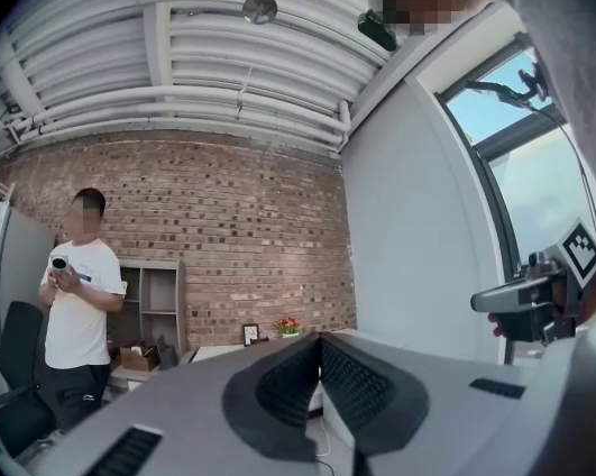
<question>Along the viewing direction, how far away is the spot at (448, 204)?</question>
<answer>30.7 inches.</answer>
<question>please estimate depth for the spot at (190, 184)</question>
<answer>50.0 inches.</answer>
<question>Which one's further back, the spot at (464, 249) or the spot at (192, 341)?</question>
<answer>The spot at (192, 341).</answer>
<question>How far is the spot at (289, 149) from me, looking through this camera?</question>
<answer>66.7 inches.</answer>
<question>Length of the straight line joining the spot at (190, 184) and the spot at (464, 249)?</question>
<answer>76.6 inches.</answer>
